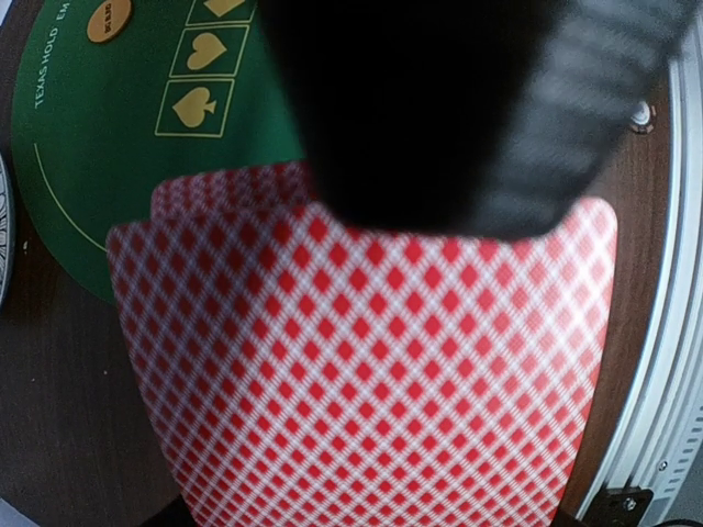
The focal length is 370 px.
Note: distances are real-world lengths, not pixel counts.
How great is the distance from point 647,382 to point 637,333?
46mm

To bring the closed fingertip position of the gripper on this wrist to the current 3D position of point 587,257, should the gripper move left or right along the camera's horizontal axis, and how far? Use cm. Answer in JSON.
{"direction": "right", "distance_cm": 2.4}

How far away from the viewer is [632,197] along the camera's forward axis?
217 millimetres

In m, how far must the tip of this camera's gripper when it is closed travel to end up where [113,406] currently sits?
0.26

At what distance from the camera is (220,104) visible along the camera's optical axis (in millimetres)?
220

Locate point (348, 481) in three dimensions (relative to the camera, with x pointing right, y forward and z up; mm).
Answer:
(-2, 47, -29)

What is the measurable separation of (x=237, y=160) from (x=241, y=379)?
21.0 centimetres

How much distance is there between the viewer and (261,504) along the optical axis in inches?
1.97

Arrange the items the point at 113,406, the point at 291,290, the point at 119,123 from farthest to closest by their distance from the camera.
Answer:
the point at 113,406, the point at 119,123, the point at 291,290

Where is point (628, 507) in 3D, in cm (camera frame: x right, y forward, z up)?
(24.1, 22.6, -21.0)

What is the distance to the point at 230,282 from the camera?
0.132ft

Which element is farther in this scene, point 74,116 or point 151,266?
point 74,116

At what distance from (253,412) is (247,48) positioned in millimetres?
254

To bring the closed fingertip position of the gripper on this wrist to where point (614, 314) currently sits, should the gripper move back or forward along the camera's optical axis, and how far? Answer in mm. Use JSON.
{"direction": "forward", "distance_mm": 131}

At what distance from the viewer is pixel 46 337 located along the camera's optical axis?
0.24 meters

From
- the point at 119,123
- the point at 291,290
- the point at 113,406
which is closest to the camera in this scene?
the point at 291,290

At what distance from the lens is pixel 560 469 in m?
0.04

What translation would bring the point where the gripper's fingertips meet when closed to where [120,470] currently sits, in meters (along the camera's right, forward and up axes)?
(-0.216, 0.157, -0.122)

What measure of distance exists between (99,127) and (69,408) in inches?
9.63

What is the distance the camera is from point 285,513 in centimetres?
5.0

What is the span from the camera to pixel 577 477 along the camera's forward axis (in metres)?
0.23

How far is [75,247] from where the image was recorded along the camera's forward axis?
0.763 ft

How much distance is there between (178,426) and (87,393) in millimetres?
296

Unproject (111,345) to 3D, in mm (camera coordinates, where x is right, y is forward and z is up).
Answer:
(-194, 240, -55)

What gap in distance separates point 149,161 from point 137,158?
0.01 metres

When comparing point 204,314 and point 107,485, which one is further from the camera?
point 107,485

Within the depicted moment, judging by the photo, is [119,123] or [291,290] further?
[119,123]
